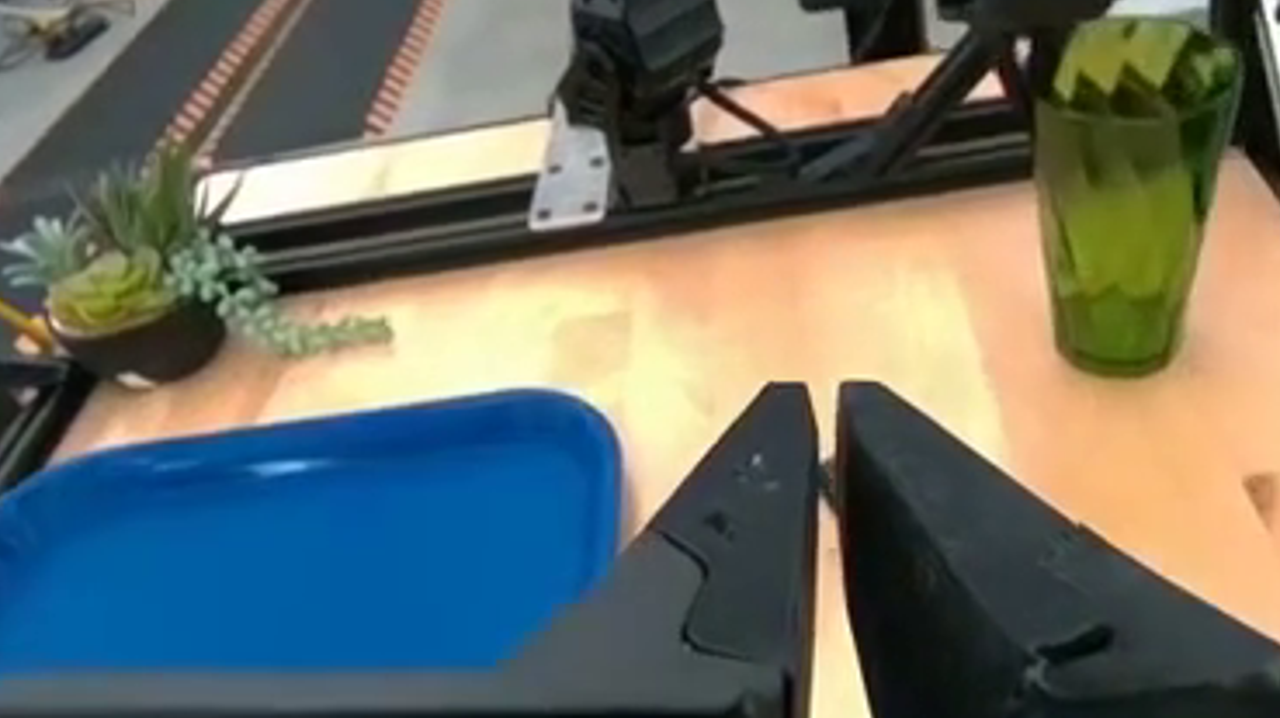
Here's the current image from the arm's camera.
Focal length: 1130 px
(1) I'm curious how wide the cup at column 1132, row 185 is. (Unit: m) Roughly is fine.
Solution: 0.08 m or so.
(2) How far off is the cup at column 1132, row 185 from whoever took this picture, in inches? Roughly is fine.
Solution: I'd estimate 19 in.
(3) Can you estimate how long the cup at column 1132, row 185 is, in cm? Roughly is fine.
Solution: 17 cm or so.
